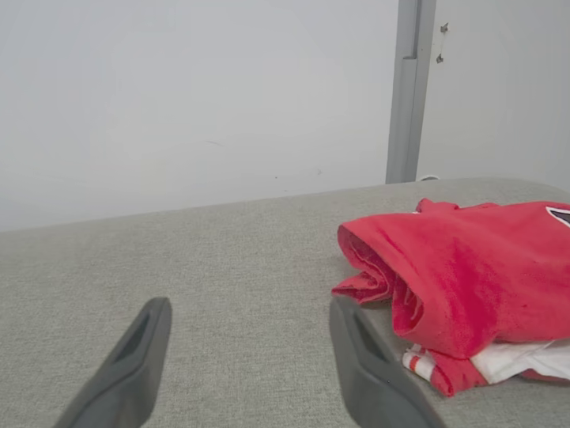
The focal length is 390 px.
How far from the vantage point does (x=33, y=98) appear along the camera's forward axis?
1.667 feet

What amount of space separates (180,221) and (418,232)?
0.235 m

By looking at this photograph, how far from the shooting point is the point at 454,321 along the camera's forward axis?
0.680 ft

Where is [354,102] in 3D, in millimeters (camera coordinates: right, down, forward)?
(98, -159, 582)

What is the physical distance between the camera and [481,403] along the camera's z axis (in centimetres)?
20.2

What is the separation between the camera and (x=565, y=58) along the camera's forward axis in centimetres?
66.9

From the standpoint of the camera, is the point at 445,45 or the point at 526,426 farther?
the point at 445,45

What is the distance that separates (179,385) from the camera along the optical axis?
0.215 meters

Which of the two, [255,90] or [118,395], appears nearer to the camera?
[118,395]

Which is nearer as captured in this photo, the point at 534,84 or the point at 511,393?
the point at 511,393

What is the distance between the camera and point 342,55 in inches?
21.75

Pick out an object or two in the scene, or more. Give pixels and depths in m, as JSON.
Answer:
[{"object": "garment", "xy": [518, 280], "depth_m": 0.212}]

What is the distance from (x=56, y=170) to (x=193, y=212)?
0.983ft

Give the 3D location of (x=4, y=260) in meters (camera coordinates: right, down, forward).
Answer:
(-0.281, 0.046, 0.353)

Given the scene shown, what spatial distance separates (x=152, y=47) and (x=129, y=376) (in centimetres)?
52.0

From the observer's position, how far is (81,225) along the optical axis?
1.339 ft

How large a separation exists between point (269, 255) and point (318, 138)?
32.0cm

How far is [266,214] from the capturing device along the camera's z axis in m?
0.389
